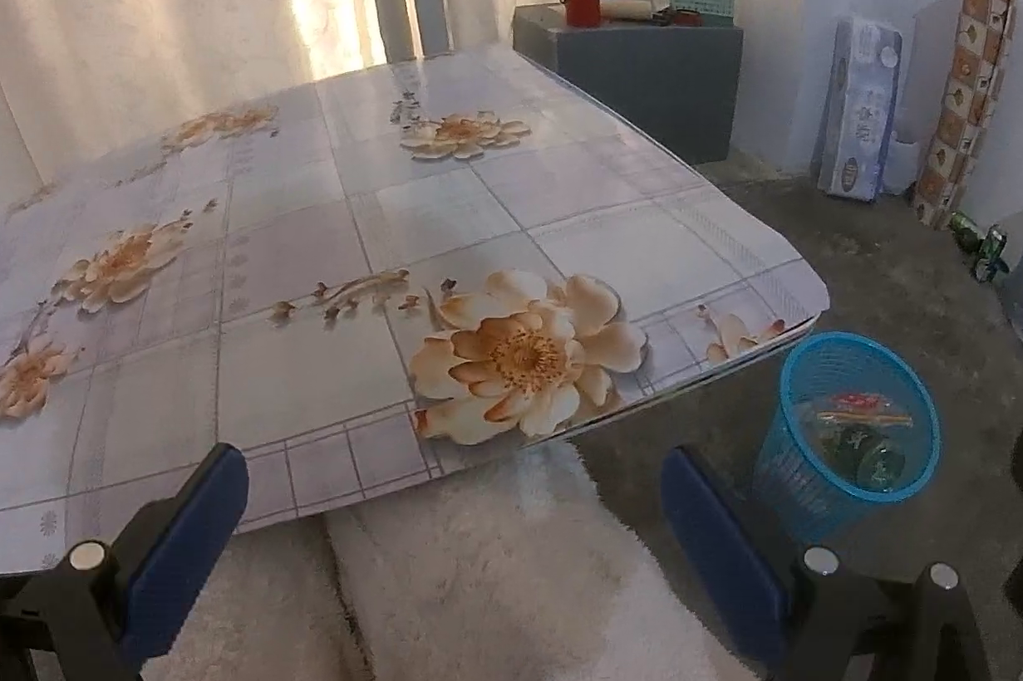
- what depth is the blue basket at
Answer in centimetres. Just the number.
= 45.3
- will need to grip the printed flower located at column 528, row 354, how wide is it
Answer in centimetres. Just the number.
= 11.6
